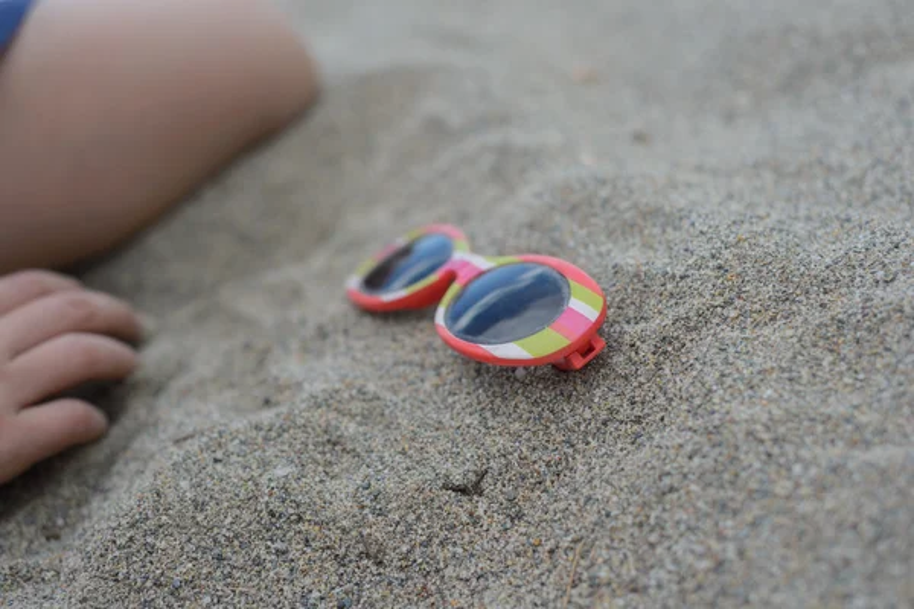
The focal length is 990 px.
Q1. Depth of the dark tinted lens at <508, 303> from the viewer? Round it.
A1. The dark tinted lens at <508, 303> is at a depth of 0.37 m.

Q2. Depth of the sunglasses at <486, 300> from the viewer? Round it.
A2. The sunglasses at <486, 300> is at a depth of 0.38 m.

Q3. Depth of pixel <524, 465> from the viewer? Round it.
A3. Pixel <524, 465> is at a depth of 0.34 m.

Q4. Depth of pixel <404, 455> from the viewer? Round it.
A4. Pixel <404, 455> is at a depth of 0.36 m.

